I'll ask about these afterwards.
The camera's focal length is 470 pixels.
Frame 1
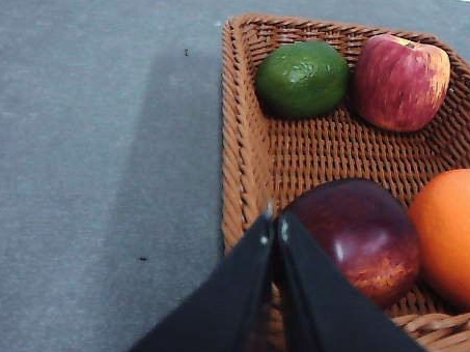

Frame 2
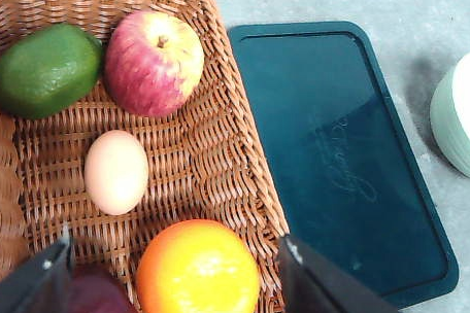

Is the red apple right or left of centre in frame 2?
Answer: Left
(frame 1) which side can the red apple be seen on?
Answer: Right
